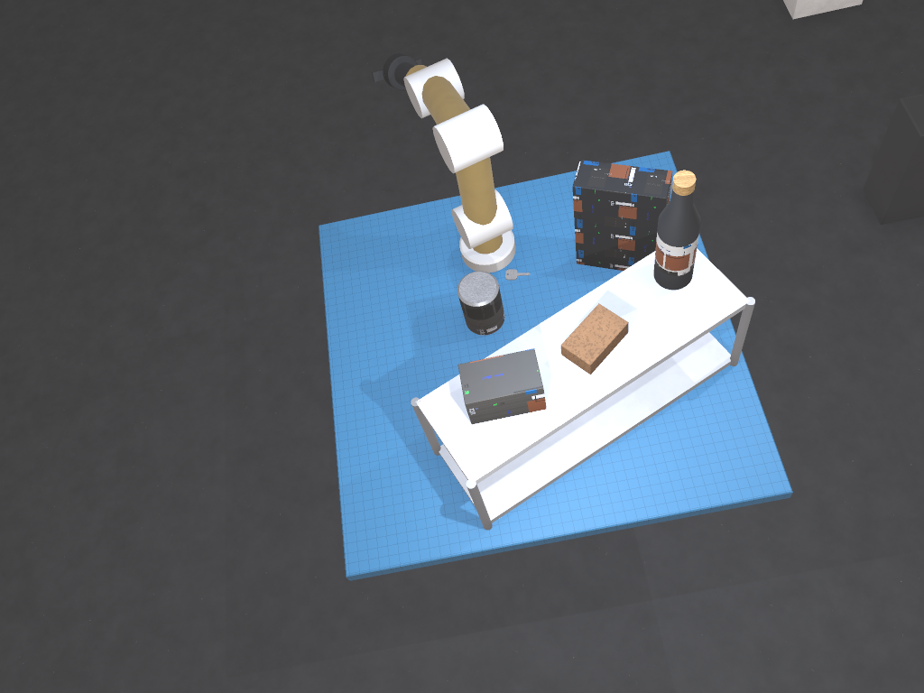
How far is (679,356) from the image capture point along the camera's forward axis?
1489 mm

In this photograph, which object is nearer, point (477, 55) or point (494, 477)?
point (494, 477)

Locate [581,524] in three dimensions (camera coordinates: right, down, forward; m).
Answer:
(0.194, 0.289, 1.386)

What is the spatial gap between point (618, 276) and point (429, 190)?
137.3cm

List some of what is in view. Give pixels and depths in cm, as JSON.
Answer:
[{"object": "bottle", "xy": [678, 235], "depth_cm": 121.8}]

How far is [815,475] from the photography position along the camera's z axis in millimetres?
2042

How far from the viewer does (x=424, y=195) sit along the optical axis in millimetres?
2635

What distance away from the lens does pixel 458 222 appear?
156.8cm

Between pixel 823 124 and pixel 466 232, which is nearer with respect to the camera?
pixel 466 232

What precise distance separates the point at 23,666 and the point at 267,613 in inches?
24.38

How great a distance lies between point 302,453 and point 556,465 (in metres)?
1.026

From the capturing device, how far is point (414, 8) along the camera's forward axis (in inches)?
120.42

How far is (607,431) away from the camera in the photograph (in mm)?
1441

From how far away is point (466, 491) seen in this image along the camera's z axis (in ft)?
4.681

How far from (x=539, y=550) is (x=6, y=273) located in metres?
1.914

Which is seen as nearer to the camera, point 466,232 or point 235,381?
point 466,232

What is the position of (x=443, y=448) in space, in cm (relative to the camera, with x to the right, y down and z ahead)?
(-3.2, 17.6, 147.0)

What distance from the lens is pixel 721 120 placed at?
102.62 inches
